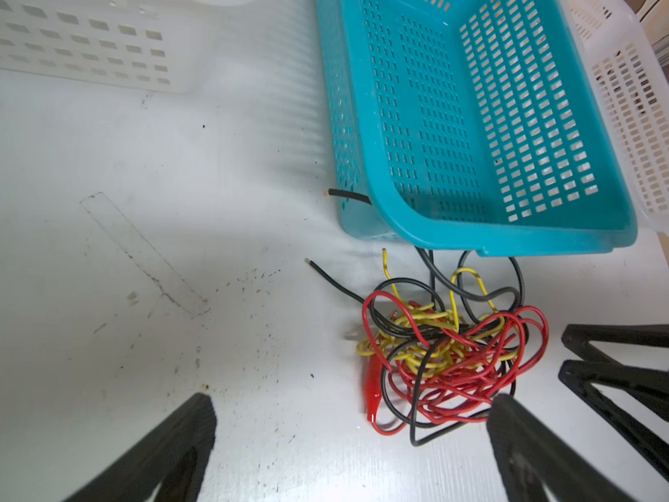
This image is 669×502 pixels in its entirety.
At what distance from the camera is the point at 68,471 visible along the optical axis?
140 mm

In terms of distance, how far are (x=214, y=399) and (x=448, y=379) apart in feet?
0.489

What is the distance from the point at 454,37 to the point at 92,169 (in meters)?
0.404

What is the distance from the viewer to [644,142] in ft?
1.247

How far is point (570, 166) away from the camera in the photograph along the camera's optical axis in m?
0.249

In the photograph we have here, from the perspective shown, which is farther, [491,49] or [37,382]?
[491,49]

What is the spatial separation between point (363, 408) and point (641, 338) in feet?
0.599

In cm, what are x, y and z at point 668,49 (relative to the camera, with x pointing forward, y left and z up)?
(51.4, -67.3, 38.0)

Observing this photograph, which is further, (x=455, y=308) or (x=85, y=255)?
(x=455, y=308)

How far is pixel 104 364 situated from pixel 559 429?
380 mm

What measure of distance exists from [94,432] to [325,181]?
0.644 feet

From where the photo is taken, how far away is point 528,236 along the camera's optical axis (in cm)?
15.0

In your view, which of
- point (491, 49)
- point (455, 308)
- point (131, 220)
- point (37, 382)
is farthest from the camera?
point (491, 49)

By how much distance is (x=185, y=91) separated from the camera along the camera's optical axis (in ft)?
0.659

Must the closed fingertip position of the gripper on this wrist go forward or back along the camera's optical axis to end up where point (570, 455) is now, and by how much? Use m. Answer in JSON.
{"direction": "back", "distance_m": 0.031}

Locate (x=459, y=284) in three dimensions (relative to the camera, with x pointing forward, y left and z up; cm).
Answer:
(25.9, -12.0, -3.0)

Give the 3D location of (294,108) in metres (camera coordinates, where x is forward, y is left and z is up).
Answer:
(0.238, 0.032, 0.112)

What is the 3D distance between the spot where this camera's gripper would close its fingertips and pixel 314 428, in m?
0.108

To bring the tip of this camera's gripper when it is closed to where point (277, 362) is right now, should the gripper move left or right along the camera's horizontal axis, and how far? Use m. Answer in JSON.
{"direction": "left", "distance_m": 0.042}

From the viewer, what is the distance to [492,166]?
309 millimetres

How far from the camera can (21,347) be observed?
14.5 centimetres

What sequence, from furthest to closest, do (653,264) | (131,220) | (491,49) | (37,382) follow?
(653,264), (491,49), (131,220), (37,382)

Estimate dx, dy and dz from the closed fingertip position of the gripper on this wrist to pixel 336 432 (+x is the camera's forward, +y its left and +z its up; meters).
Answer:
(0.094, 0.003, -0.063)

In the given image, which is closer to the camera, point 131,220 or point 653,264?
point 131,220

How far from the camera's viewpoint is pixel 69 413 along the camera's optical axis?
0.476 feet

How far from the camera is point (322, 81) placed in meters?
0.257

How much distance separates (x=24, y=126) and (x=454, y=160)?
1.099 feet
